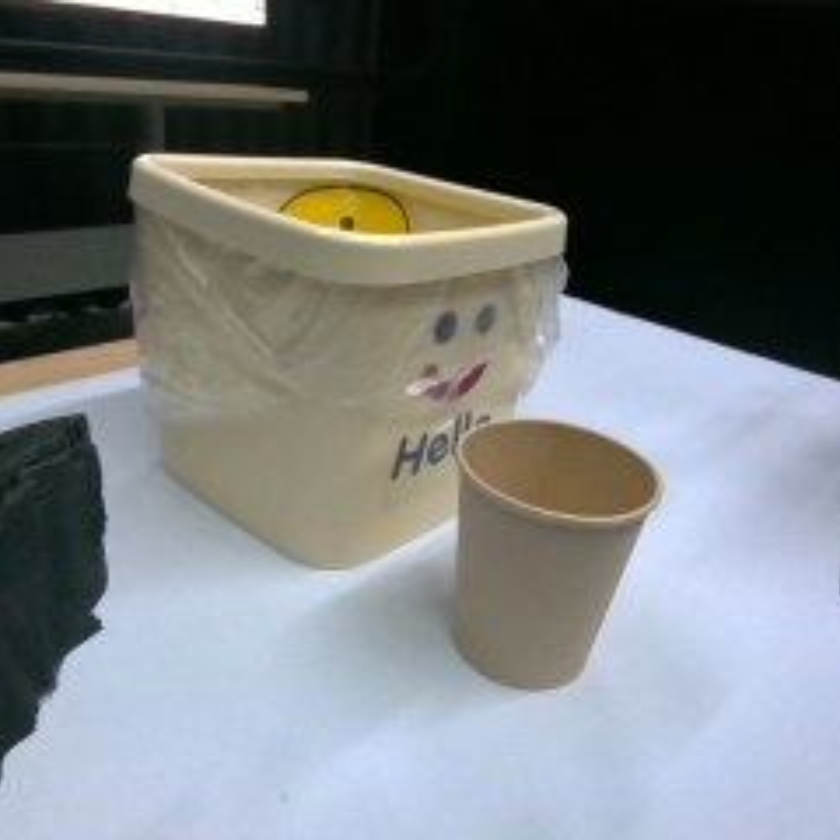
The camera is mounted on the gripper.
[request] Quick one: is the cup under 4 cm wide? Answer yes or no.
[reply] no
